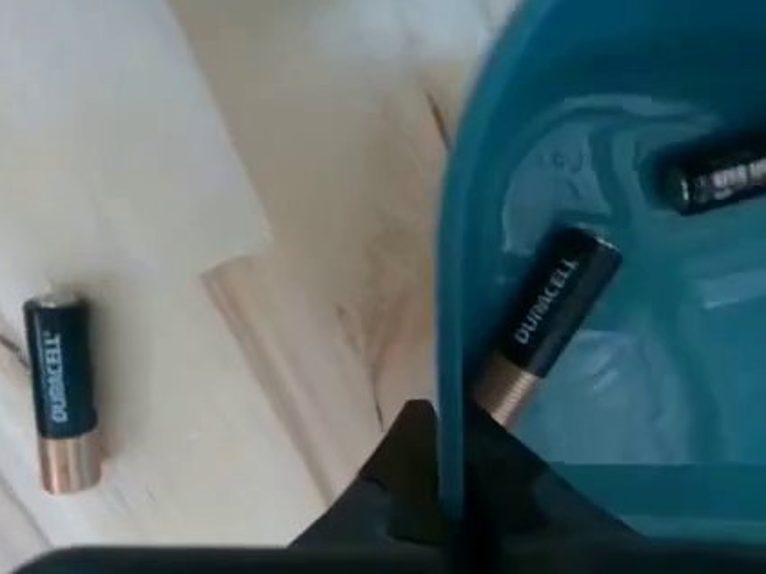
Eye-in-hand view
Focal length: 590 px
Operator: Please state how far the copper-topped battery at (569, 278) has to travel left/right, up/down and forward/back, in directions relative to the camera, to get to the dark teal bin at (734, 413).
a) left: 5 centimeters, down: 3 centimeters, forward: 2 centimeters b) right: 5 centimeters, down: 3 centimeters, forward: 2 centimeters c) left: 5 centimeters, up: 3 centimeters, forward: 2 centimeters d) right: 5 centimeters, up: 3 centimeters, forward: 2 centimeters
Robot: b
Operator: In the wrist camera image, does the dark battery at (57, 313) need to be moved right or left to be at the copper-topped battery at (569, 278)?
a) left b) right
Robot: b
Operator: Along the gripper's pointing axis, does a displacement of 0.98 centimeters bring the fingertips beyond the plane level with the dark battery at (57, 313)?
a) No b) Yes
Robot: a
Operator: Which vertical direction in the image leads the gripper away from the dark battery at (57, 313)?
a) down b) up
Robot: a
